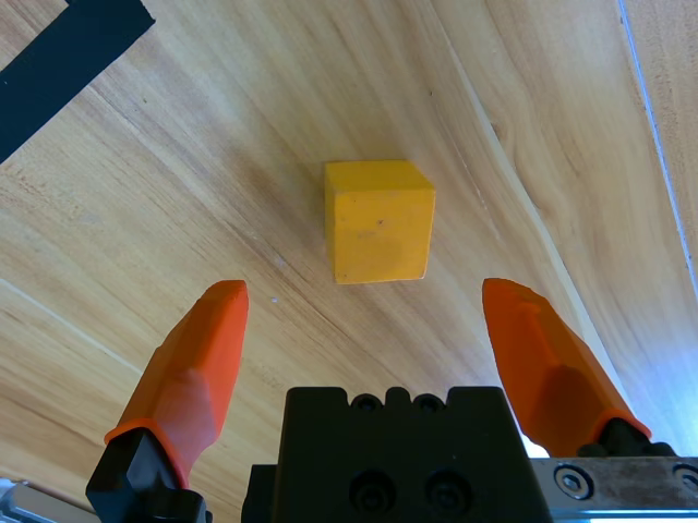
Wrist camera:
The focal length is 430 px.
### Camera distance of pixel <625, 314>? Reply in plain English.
The depth at pixel <625, 314> is 27 cm.

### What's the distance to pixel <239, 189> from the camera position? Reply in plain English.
Pixel <239, 189> is at a depth of 19 cm.

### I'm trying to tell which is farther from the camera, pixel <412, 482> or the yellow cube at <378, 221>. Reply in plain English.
Between the yellow cube at <378, 221> and pixel <412, 482>, the one that lies farther from the camera is the yellow cube at <378, 221>.

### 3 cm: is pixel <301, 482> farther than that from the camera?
Yes.

